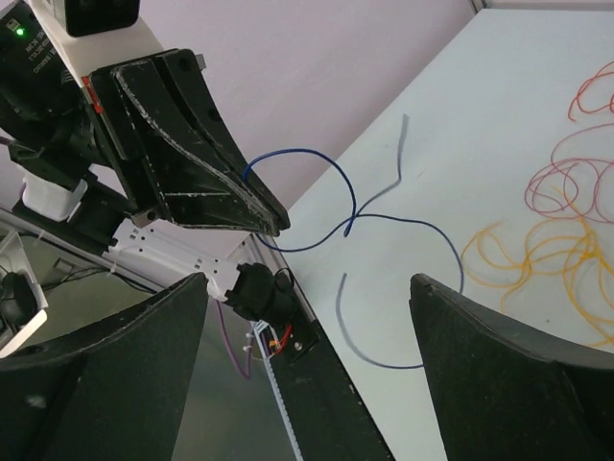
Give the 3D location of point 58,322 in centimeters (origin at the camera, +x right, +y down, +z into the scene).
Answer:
(-49.5, 17.4, 72.5)

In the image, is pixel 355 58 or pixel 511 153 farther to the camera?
pixel 355 58

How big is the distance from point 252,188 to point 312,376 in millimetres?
468

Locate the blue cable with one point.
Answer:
[422,222]

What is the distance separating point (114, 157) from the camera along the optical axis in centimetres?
22.5

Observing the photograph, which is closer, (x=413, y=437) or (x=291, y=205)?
(x=413, y=437)

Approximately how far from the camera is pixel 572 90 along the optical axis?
56.8cm

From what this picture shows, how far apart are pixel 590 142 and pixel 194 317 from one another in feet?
1.93

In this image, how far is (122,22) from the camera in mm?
216

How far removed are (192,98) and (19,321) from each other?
2.262ft

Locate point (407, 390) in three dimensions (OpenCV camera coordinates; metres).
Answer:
(0.127, 0.209, 0.495)

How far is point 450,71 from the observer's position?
0.79m

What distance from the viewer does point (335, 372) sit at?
22.82 inches

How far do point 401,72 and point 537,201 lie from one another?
0.51 metres

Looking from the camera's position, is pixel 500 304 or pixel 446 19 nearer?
pixel 500 304

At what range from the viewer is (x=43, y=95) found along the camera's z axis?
247mm

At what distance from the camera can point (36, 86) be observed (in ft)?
0.80

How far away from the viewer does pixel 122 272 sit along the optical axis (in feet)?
2.79
